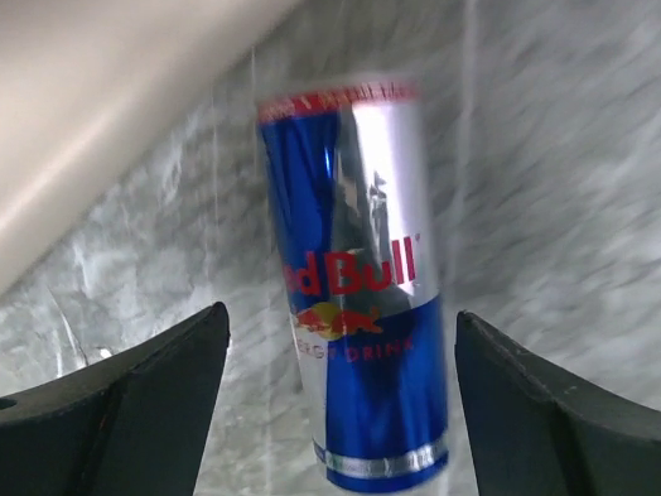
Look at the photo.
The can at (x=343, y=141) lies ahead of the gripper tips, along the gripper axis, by 3.0 centimeters.
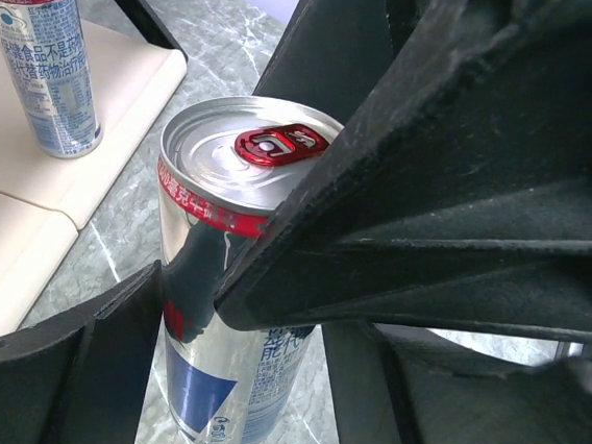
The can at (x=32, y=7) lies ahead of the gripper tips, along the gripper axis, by 16.4 centimeters.
